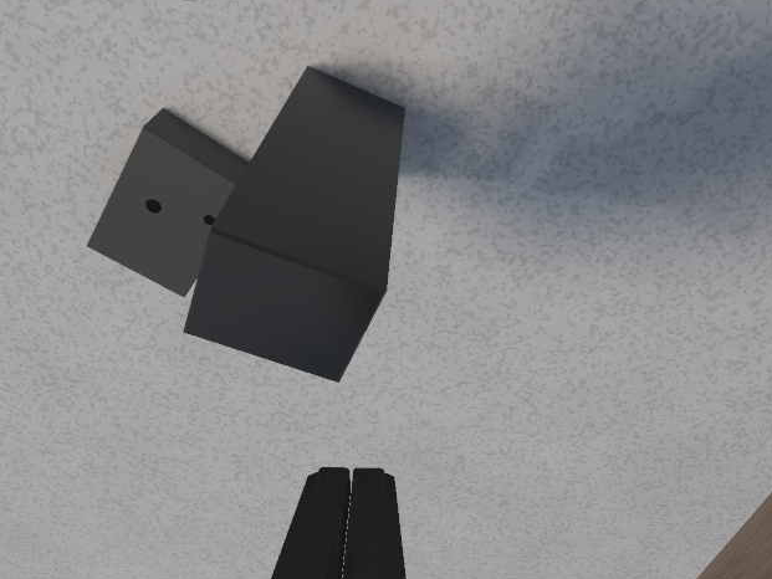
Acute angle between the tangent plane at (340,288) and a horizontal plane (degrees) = 0
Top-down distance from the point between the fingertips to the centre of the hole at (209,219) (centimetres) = 6.9
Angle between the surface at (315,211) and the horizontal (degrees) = 90
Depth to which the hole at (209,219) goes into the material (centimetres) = 0.6
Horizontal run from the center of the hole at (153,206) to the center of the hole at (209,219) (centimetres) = 2.1
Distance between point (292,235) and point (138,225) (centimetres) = 12.9
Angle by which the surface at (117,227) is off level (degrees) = 0
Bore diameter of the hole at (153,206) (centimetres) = 0.6
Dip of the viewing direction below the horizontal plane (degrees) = 53
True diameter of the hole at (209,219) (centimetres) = 0.4
